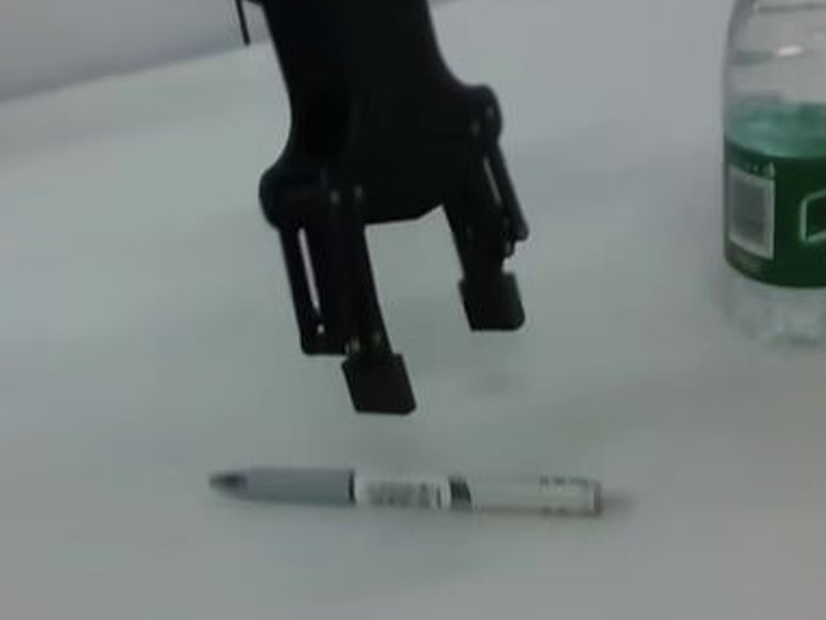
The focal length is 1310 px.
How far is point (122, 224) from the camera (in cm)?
67.3
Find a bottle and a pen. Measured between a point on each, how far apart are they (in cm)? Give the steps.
Bottle: pixel (811, 98), depth ≈ 44.1 cm
Pen: pixel (413, 495), depth ≈ 45.1 cm
Gap across the image ≈ 18.8 cm
Depth gap = 45.1 − 44.1 = 1.0 cm
Straight-line distance = √(gap across the image² + depth gap²) = √(18.8² + 1.0²) = 18.8 cm
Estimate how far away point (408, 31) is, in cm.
38.8
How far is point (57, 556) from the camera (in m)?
0.46
